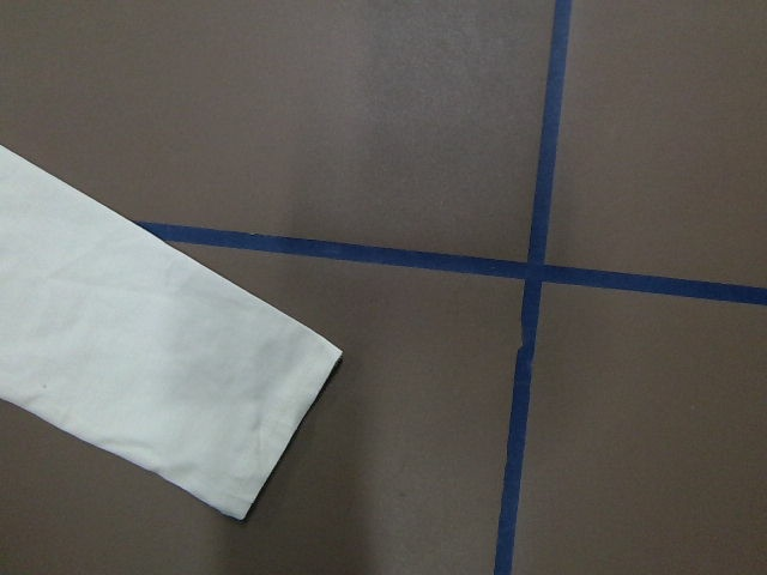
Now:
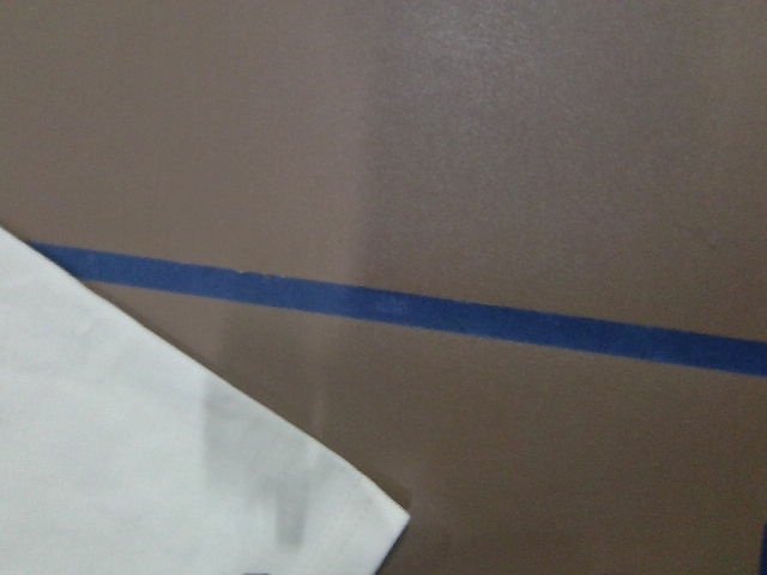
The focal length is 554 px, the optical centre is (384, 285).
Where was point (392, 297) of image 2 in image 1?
[332, 245]
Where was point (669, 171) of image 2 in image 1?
[470, 177]
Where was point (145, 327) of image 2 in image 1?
[200, 265]
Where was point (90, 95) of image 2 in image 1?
[165, 139]
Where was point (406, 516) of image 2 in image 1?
[341, 352]
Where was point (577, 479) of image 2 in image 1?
[427, 333]
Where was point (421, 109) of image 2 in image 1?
[345, 147]
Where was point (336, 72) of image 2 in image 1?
[299, 127]
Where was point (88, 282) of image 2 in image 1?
[166, 241]
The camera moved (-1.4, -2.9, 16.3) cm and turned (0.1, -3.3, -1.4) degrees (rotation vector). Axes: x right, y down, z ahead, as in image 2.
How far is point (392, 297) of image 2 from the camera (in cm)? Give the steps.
Match in image 1: (332, 245)
Lens distortion: small
With the camera's turn undone = (332, 245) rotated by (-0.1, 3.3, 1.4) degrees = (365, 245)
Shift in y = 245 − 297 = -52 px
Pixels from centre = 245 − 285 = -40 px
Depth = (focal length × move down − pixels from centre × move ahead) / shift = (554 × (-2.9) − (-40) × 16.3) / (-52) = (-1606.6 − (-652)) / (-52) = -954.6 / (-52) = 18.4 cm
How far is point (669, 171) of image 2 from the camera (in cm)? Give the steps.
Match in image 1: (470, 177)
Lens distortion: small
With the camera's turn undone = (470, 177) rotated by (-0.1, 3.3, 1.4) degrees = (506, 179)
Shift in x = 506 − 669 = -163 px
Pixels from centre = 506 − 384 = 122 px
Depth = (focal length × move right − pixels from centre × move ahead) / shift = (554 × (-1.4) − 122 × 16.3) / (-163) = (-775.6 − 1988.6) / (-163) = -2764.2 / (-163) = 17.0 cm
